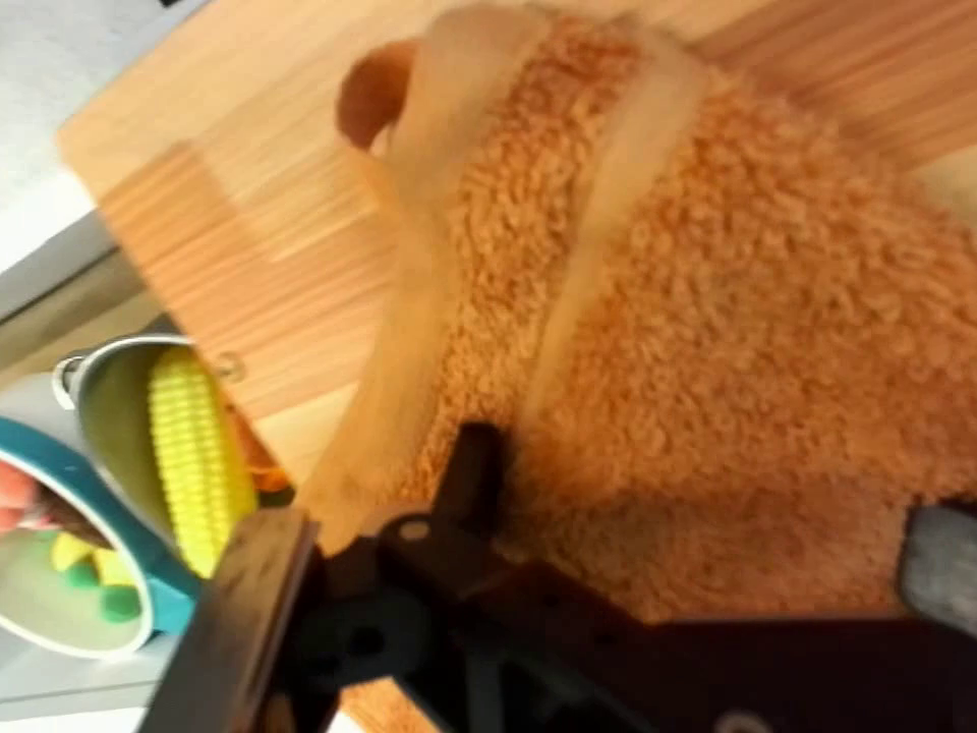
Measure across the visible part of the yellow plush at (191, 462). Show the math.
Real span: about 3.2 cm
Edge pixels: (158, 471), (242, 449)
Span in the image = sqrt((242 - 158)^2 + (471 - 449)^2) = 87 px
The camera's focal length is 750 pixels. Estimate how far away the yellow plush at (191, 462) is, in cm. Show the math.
Distance from the camera = focal length * real span / span in the image = 750 * 3.2 / 87 = 27.6 cm
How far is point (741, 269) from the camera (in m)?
0.12
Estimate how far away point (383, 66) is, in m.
0.13
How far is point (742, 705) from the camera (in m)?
0.07
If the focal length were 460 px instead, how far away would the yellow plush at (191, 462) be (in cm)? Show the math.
Distance from the camera = focal length * real span / span in the image = 460 * 3.2 / 87 = 16.9 cm
